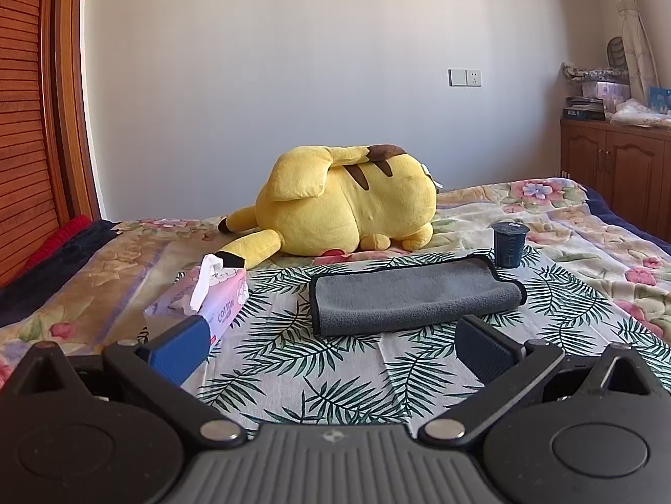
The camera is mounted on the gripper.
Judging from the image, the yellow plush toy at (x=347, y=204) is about 0.36 m long.
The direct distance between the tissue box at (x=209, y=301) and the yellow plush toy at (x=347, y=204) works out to 0.38 m.
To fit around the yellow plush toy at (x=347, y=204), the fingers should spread 0.20 m.
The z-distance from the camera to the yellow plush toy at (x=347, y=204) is 0.73 m.
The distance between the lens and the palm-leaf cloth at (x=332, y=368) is 0.38 m.
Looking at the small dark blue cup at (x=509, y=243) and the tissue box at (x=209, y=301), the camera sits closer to the tissue box.
